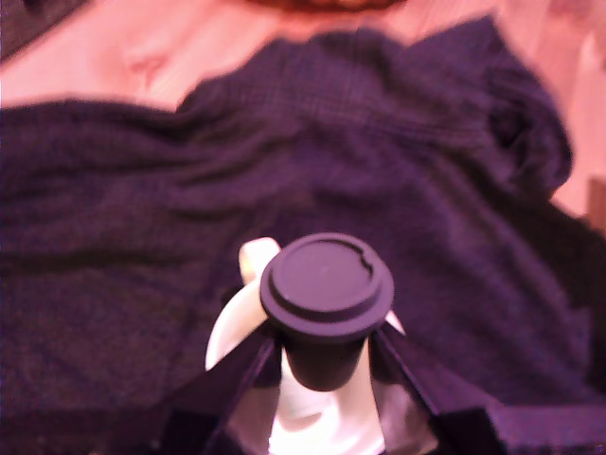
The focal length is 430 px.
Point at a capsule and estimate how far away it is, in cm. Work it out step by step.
Position in the image: (328, 284)
Endpoints: (279, 331), (393, 280)
Size in the image = sqrt((393 - 279)**2 + (331 - 280)**2) = 125 px
Real size ~ 3.4 cm
Depth = focal length * real size / size in the image = 430 * 3.4 / 125 = 11.7 cm
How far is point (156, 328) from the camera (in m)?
0.245
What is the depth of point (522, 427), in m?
0.054
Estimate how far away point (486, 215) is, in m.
0.287
